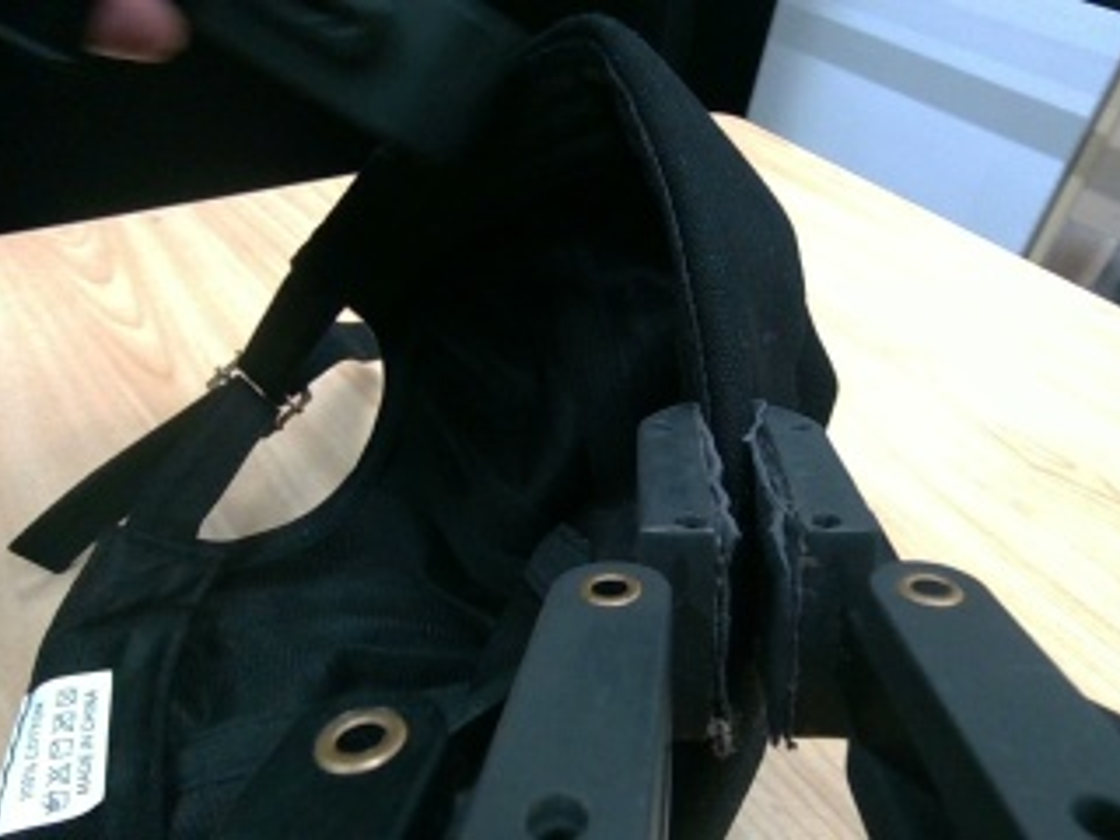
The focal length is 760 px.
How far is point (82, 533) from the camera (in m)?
0.223
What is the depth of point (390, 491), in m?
0.233
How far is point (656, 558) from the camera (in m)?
0.079
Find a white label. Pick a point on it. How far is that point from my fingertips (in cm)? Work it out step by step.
Where the fingertips would meet: pixel (716, 463), depth ≈ 11.2 cm
White label: pixel (47, 743), depth ≈ 17.0 cm
Ahead = object depth − fingertip depth = 17.0 − 11.2 = 5.8 cm
Right of the fingertips ≈ -14.6 cm
Down from the fingertips ≈ 6.7 cm
Total distance = √(ahead² + right² + down²) = √(5.8² + (-14.6)² + 6.7²) = 17.1 cm
